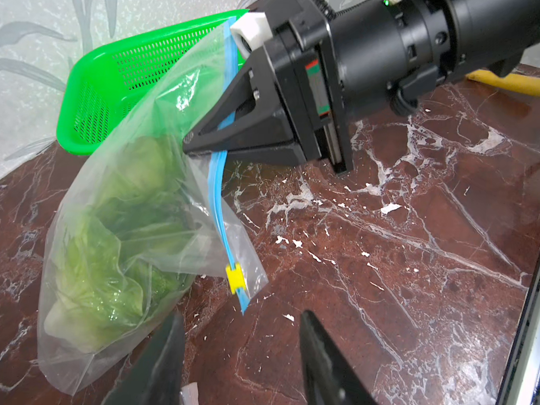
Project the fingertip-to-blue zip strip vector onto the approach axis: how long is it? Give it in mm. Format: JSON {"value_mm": 173}
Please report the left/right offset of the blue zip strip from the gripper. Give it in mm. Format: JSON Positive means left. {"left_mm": 11}
